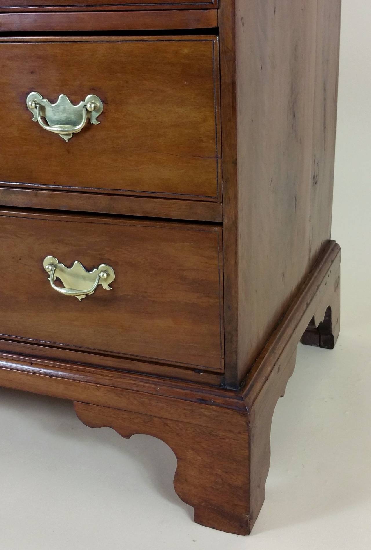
1. Guess how far the brass drawer handle seen at (63,113) is from the lens. Answer in centimetres. Leave out the unit.
121
2. Next: overall length of the brass drawer handle seen at (63,113). Answer in centimetres. Leave out the unit.
9
